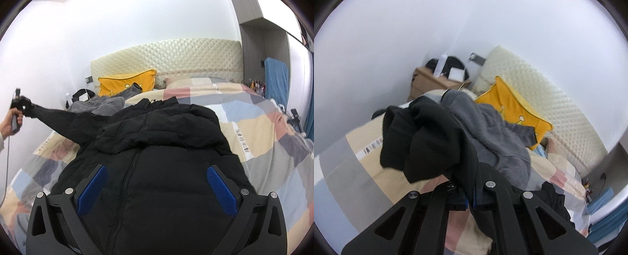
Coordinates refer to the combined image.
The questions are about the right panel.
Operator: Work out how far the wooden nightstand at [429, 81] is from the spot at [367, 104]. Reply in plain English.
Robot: About 54.9cm apart.
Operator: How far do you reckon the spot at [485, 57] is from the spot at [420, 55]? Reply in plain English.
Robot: Just about 61.1cm.
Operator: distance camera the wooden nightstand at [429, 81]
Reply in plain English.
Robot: The camera is 88.6cm from the wooden nightstand at [429, 81].
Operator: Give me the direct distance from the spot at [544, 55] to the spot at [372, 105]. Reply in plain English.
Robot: It comes to 152.1cm.
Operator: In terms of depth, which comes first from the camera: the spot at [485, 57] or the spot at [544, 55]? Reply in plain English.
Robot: The spot at [544, 55] is nearer.
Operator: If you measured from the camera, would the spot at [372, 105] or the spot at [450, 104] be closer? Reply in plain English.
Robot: Pretty sure it's the spot at [450, 104].
